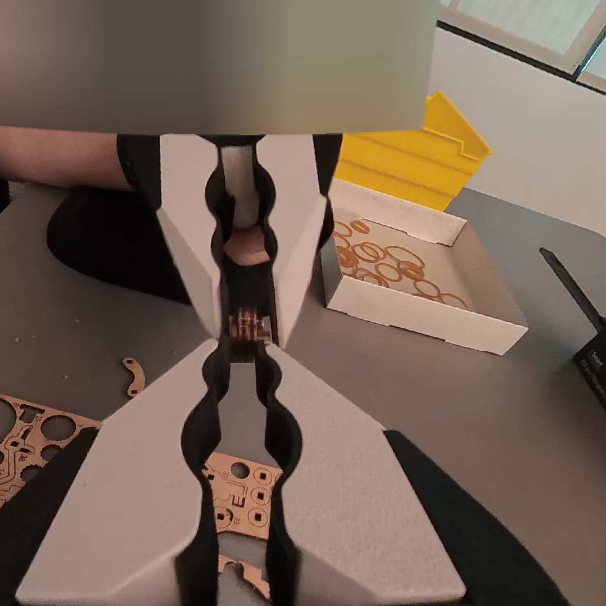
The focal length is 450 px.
Query: What distance is the point at <220, 157> from the camera at?
Result: 7.9 in.
Query: Depth of the point at <469, 116> from the viewer?
Result: 115.5 in.
Query: What's the 3D distance the point at <546, 501> to the point at <49, 441>?
Result: 12.0 in.
Query: At what distance from the camera does the point at <328, 540> appear?
Result: 2.6 in.
Query: How much greater is the camera distance to the point at <559, 279> than to the point at <19, 337>?
Result: 14.3 in.
